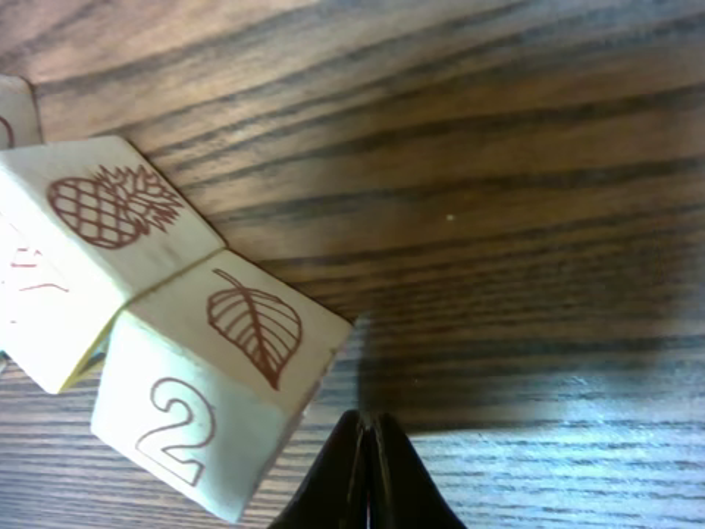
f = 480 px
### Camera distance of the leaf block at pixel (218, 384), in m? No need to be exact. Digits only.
0.07

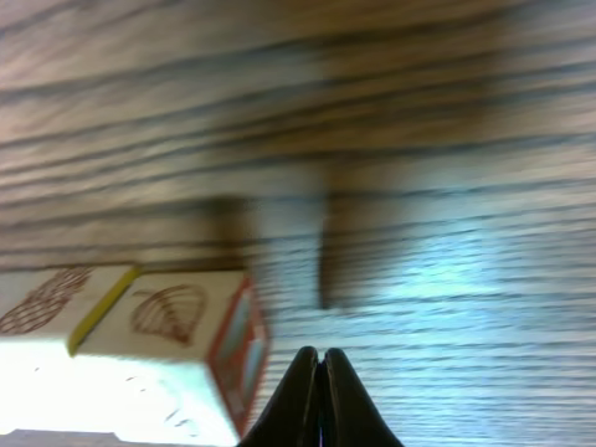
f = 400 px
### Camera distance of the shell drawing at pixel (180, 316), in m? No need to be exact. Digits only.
0.09

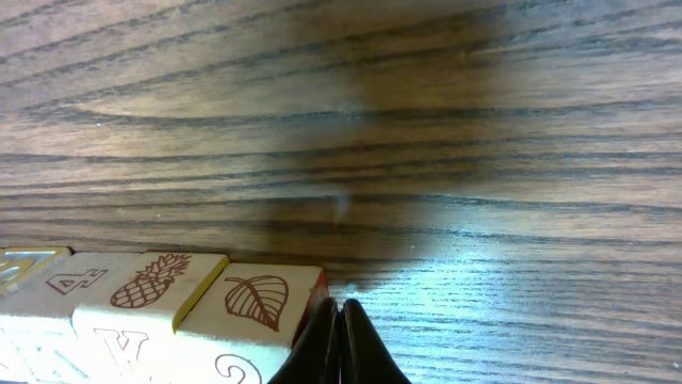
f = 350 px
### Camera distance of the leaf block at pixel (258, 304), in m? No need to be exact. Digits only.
0.09

